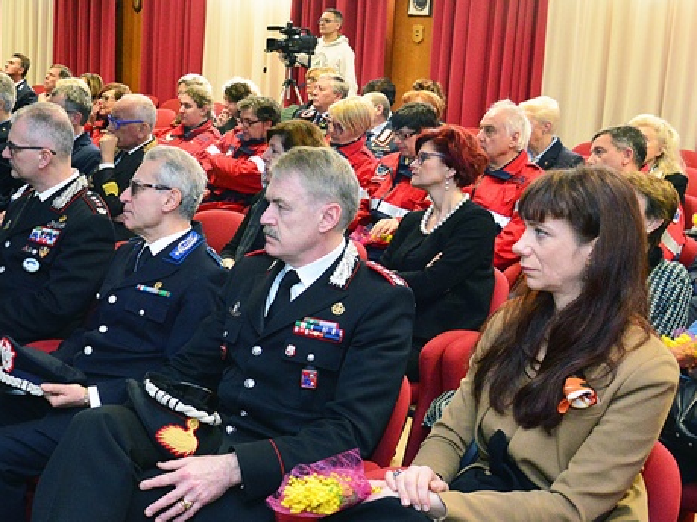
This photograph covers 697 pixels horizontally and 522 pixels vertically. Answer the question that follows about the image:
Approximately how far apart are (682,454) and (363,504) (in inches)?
45.7

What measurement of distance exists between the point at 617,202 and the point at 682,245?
2.31 m

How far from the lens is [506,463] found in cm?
231

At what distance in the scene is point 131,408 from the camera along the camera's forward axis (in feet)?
8.64

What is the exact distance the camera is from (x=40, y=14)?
13.6 metres

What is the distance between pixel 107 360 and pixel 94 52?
10045 mm

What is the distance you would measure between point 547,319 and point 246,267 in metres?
0.86

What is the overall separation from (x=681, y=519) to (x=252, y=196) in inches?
137

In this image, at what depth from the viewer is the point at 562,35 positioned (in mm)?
8447

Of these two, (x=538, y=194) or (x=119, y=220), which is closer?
(x=538, y=194)

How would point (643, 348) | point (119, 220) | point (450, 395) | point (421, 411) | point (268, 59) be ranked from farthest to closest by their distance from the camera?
point (268, 59) > point (119, 220) > point (421, 411) > point (450, 395) > point (643, 348)

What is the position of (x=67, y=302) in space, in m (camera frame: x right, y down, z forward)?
(-0.87, 0.13, 3.50)

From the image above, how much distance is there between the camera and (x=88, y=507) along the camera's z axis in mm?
2397

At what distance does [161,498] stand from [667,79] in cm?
620

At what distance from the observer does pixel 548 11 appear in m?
8.44

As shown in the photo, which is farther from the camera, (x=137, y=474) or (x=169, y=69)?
(x=169, y=69)

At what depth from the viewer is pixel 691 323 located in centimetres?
361

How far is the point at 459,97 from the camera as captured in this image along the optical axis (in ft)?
29.2

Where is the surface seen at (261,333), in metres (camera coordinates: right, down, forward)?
(-0.20, 0.17, 2.72)

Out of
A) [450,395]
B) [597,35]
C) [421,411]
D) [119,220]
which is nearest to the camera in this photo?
[450,395]

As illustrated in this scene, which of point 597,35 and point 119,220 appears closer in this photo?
point 119,220

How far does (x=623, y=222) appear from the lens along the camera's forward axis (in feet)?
7.50

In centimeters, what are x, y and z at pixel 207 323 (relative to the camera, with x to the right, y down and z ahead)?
(-36, 16, 291)
